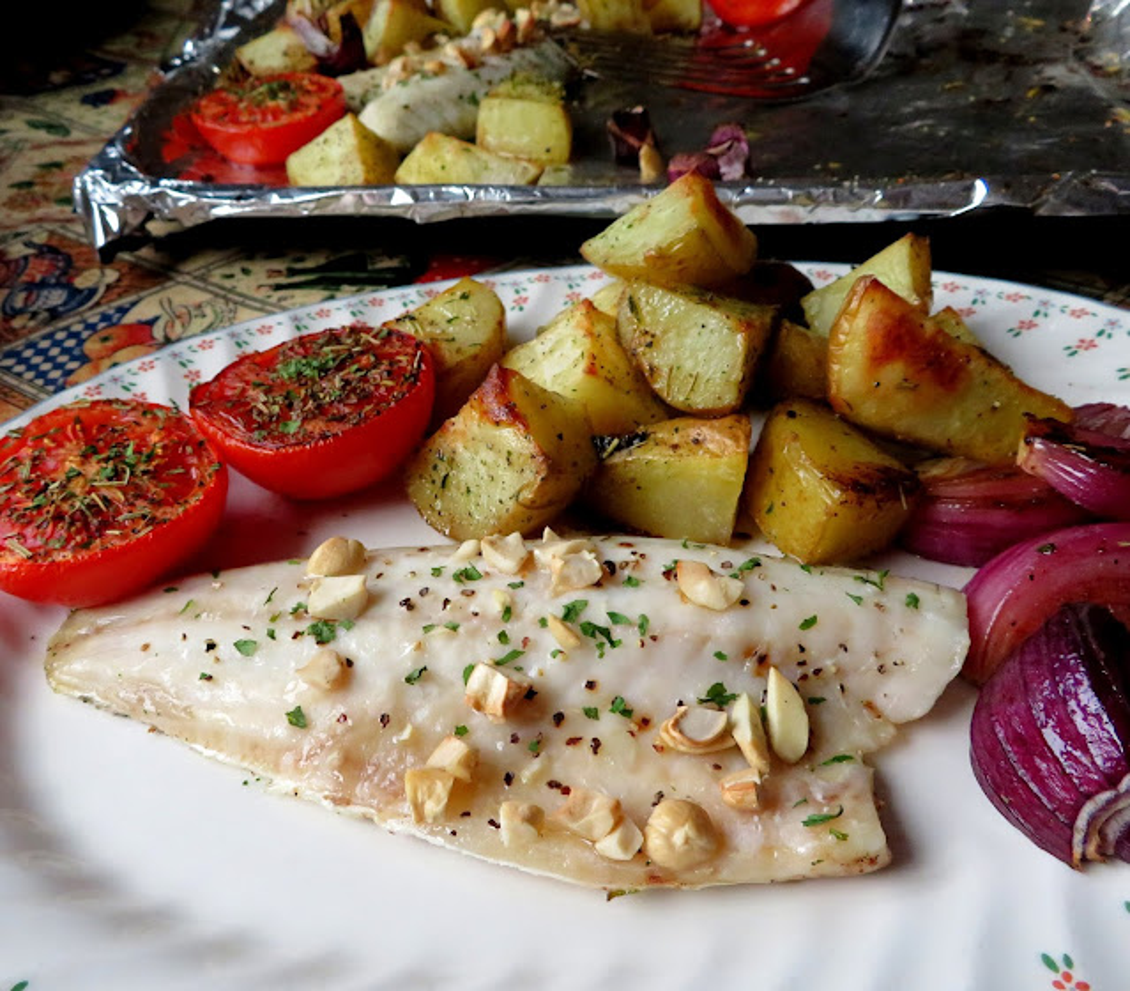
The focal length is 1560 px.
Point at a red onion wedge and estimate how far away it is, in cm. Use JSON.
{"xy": [980, 510], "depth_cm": 34.5}
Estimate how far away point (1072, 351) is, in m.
0.402
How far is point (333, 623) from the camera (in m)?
0.324
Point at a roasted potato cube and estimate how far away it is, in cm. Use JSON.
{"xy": [925, 381], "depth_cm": 34.8}
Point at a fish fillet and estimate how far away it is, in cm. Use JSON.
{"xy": [549, 698], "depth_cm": 31.1}
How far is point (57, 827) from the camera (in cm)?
31.7
